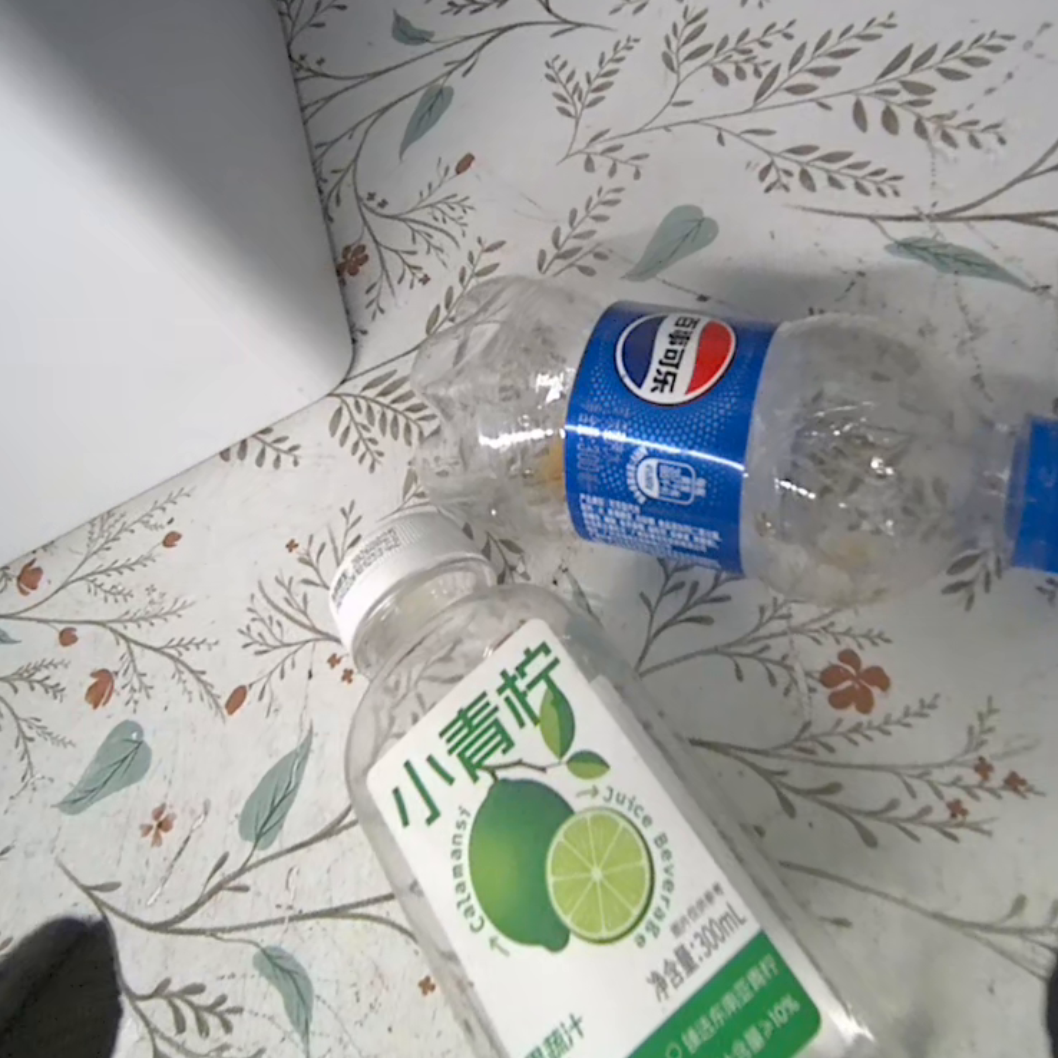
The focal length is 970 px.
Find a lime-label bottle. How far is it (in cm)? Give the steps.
Location: (599, 923)
Opposite edges: (447, 982), (710, 803)
Span in pixels = sqrt((710 - 447)**2 + (982 - 803)**2) = 318 px
Real span ~ 6.2 cm
Distance = focal length * real span / span in pixels = 970 * 6.2 / 318 = 18.9 cm
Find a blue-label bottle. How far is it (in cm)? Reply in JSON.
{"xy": [760, 455], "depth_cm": 19.9}
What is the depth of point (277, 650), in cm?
28.5
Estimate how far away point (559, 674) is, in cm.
20.9
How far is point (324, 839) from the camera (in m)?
0.26
